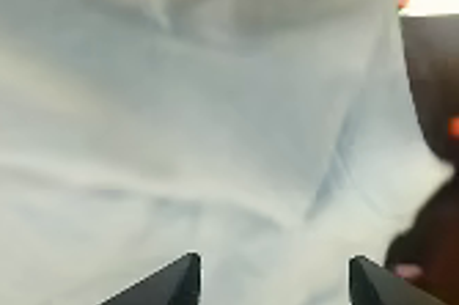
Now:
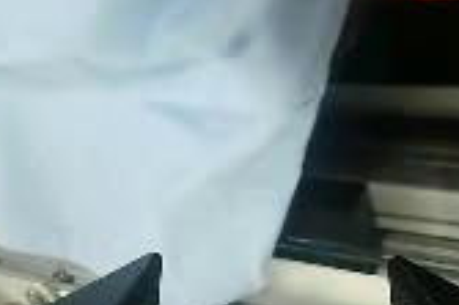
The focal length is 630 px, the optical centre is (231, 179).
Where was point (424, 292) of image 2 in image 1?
on the gripper
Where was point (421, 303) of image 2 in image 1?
on the gripper
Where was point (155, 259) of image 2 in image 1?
on the gripper
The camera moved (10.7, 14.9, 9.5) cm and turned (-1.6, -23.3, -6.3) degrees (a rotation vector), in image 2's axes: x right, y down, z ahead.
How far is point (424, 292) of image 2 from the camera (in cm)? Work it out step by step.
Same point in image 1: it moves with the camera, so can't triangulate
Depth by eye ≈ 13.8 cm
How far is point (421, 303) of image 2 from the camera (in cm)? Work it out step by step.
Same point in image 1: it moves with the camera, so can't triangulate
Depth by eye ≈ 13.8 cm
